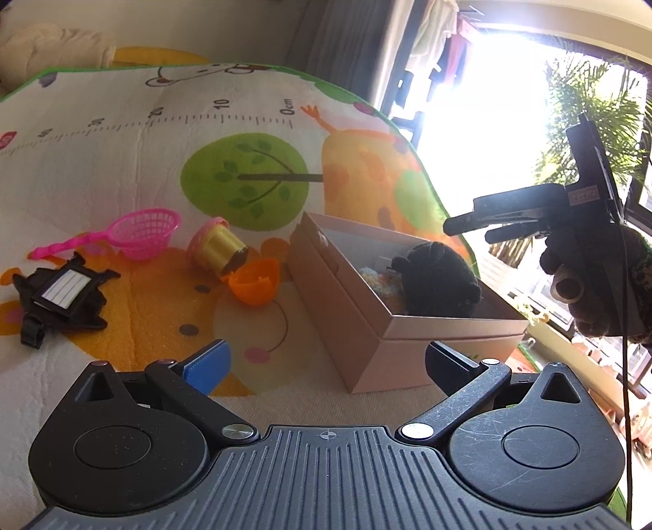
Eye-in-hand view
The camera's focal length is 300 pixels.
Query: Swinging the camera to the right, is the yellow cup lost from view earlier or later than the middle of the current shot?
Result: Earlier.
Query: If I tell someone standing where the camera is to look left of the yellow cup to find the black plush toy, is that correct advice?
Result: No.
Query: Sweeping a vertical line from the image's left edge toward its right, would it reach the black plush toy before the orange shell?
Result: No.
